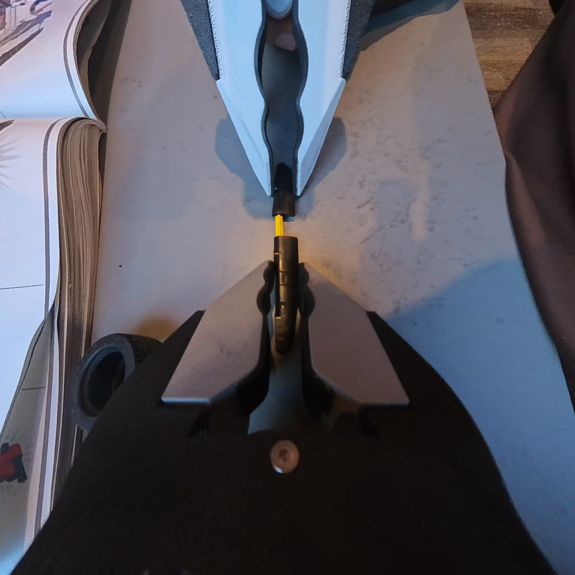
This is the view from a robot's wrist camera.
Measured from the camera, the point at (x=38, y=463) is 0.114 meters away.
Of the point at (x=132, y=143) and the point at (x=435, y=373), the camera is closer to the point at (x=435, y=373).
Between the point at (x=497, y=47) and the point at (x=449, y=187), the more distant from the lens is the point at (x=497, y=47).
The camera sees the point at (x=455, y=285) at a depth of 0.154 meters.
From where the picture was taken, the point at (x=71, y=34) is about 0.151 meters away.
